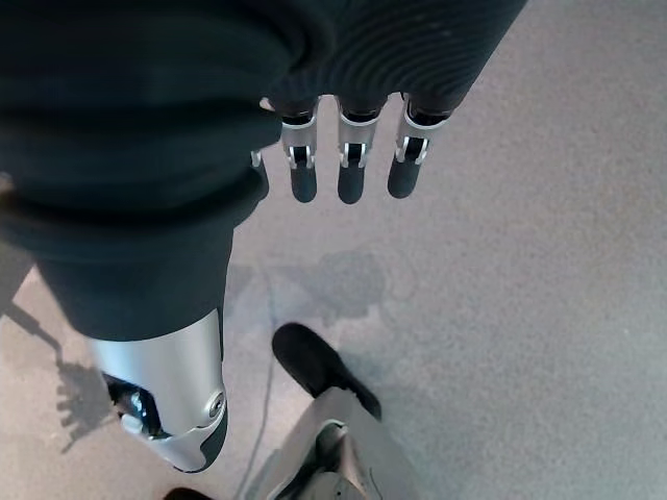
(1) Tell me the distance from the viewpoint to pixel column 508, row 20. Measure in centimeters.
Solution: 7.2 centimeters
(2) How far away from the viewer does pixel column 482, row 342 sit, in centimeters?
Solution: 45.7 centimeters
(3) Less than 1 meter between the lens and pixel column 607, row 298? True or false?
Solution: true
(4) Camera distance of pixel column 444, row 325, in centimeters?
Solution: 46.5 centimeters
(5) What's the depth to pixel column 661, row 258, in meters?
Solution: 0.446 meters
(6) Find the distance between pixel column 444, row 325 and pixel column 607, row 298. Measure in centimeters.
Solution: 21.9 centimeters
